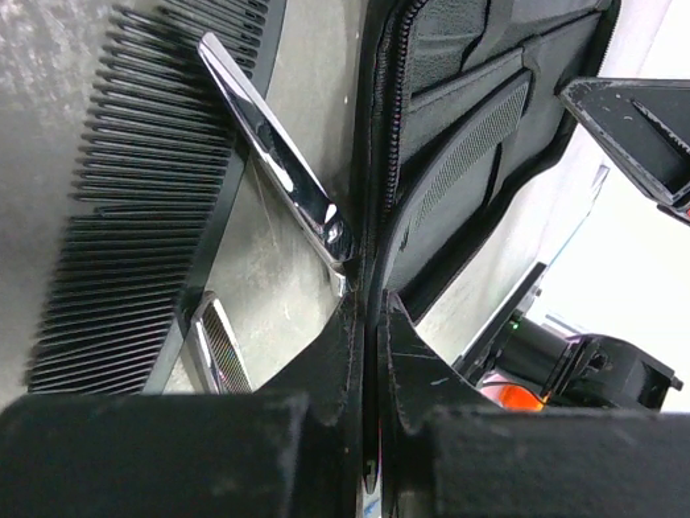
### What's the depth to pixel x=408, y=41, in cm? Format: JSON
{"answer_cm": 12.1}

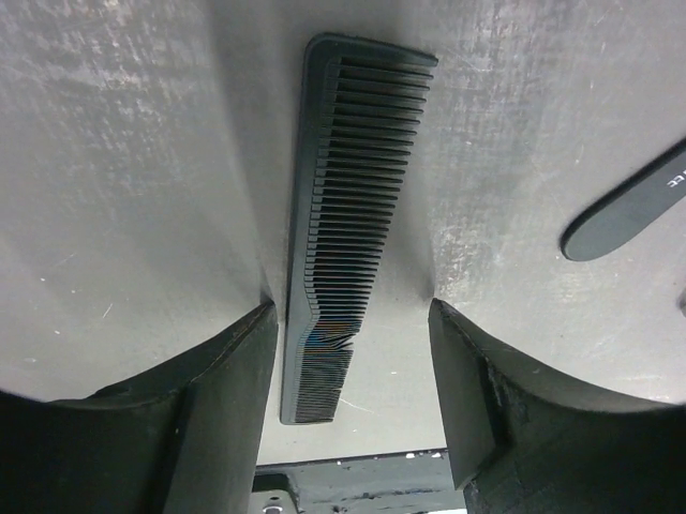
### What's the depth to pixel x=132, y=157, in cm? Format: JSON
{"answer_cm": 10.3}

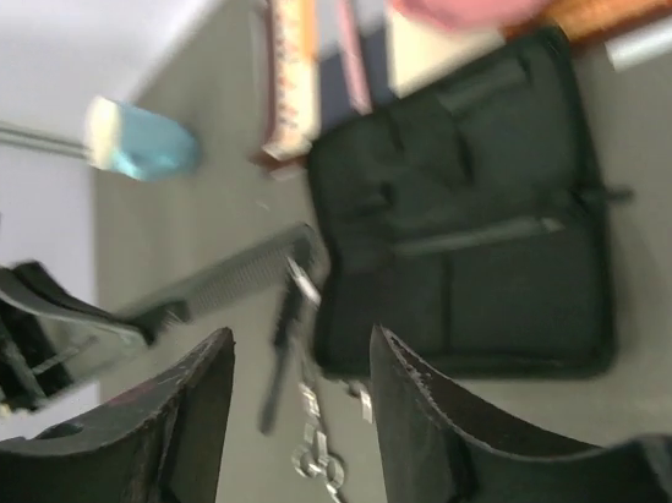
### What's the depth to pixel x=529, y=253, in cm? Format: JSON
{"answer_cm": 30.4}

